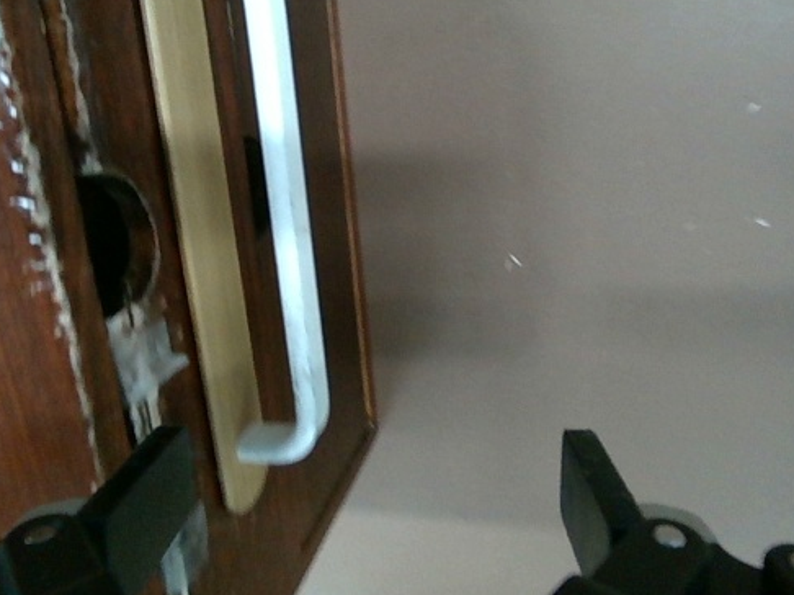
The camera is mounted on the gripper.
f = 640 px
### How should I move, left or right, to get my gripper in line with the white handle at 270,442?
left

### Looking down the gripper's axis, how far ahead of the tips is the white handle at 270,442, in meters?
0.042 meters

